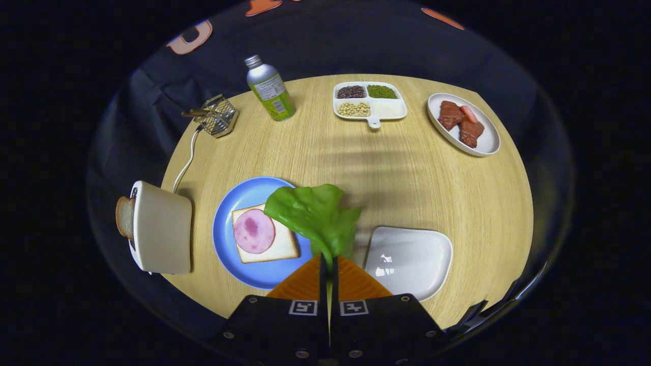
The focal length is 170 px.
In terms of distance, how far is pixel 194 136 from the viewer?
39.1cm

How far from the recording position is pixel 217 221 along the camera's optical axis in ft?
0.819

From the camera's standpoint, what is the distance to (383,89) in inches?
12.76

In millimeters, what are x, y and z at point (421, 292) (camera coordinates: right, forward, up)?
(141, 180, -183)

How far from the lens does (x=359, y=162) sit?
27.6cm

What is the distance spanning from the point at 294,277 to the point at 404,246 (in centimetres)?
17.4

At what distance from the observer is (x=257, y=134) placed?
13.60 inches

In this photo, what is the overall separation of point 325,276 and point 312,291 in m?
0.022

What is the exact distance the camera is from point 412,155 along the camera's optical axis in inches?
10.48

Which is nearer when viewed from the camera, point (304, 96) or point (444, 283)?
point (444, 283)

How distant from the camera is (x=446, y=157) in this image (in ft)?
0.834

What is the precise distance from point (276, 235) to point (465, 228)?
1.008ft

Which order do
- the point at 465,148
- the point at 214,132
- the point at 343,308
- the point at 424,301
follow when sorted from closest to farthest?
1. the point at 343,308
2. the point at 424,301
3. the point at 465,148
4. the point at 214,132

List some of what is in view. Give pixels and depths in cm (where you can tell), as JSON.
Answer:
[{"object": "white tray", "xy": [411, 259], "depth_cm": 20.3}, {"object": "table", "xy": [407, 173], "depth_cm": 25.6}, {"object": "bottle", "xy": [269, 91], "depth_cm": 24.7}, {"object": "blue plate", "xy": [239, 195], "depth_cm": 26.9}, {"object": "small wire basket", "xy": [219, 118]}, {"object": "toaster", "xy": [163, 229]}]

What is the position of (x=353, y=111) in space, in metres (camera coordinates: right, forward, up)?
(0.049, 0.309, 0.187)

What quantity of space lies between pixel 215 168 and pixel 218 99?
0.750ft

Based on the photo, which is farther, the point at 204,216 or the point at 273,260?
the point at 204,216

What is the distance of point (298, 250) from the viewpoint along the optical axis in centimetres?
22.4
